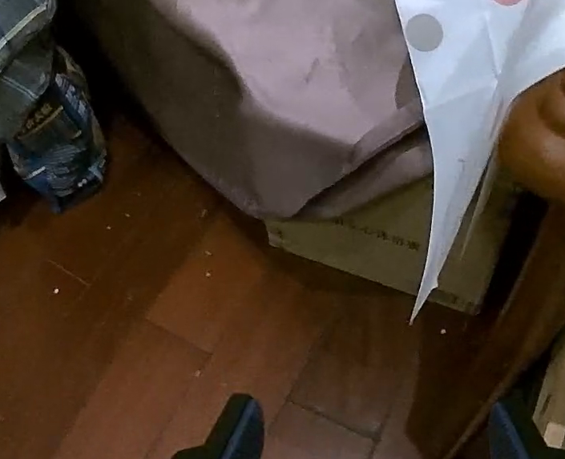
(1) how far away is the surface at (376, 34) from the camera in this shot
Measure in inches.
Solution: About 17.5 inches
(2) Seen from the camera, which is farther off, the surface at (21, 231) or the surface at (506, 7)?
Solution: The surface at (21, 231)
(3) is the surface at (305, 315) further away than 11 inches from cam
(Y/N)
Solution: Y
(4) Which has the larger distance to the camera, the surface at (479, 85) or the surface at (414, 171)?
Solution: The surface at (414, 171)
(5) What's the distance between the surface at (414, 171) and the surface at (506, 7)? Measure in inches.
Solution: About 6.7 inches
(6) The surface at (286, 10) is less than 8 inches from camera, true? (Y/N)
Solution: N
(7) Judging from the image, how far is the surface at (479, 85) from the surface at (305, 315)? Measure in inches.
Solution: About 14.4 inches
